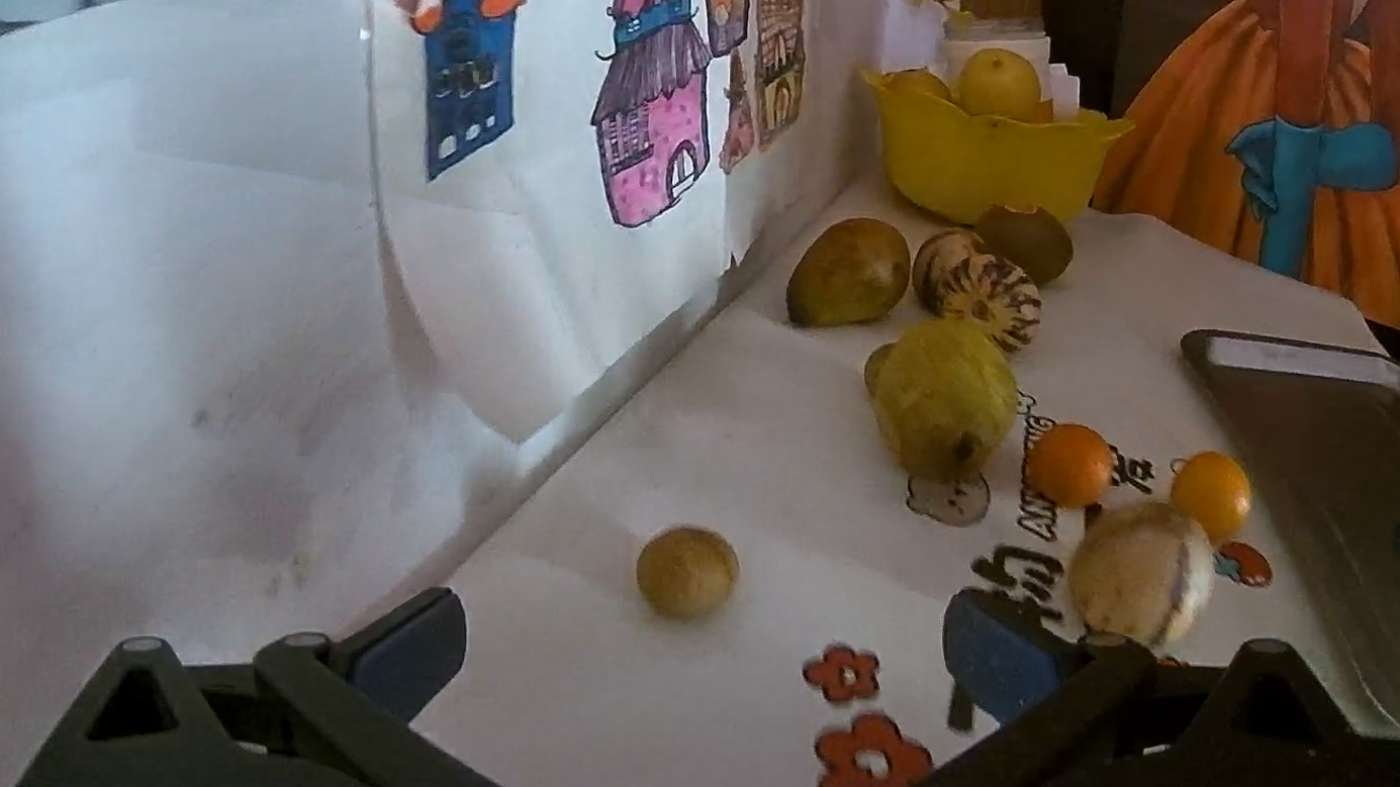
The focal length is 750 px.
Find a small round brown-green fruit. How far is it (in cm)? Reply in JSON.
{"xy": [688, 568], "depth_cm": 20.1}
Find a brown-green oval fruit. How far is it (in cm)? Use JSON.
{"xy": [1026, 234], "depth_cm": 41.9}
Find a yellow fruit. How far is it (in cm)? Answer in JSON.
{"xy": [998, 80], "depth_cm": 41.2}
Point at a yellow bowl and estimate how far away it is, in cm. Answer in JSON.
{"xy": [952, 162], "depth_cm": 47.3}
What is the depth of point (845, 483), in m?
0.268
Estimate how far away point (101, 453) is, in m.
0.109
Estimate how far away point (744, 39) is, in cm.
31.4
